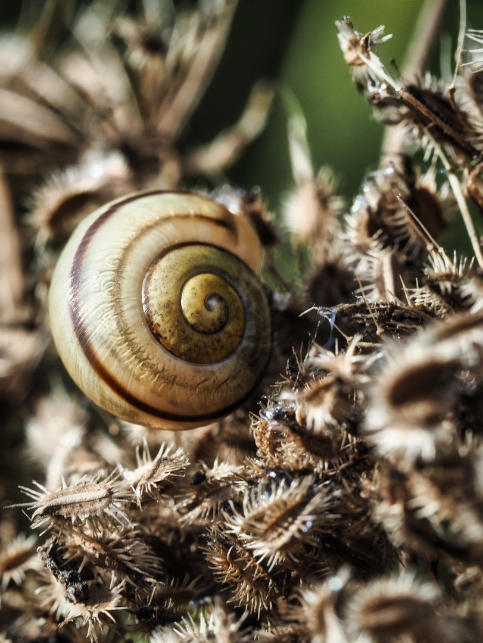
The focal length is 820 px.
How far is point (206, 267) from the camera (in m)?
0.051
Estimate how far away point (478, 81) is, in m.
0.052
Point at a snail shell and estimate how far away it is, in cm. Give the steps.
Position in the image: (162, 308)
Edges: (134, 194), (190, 426)
Size in pixels = √((190 − 134)² + (426 − 194)²) = 239 px
True size ≈ 1.4 cm
Depth = focal length × true size / size in pixels = 820 × 1.4 / 239 = 4.8 cm
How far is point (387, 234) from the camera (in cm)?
5.5
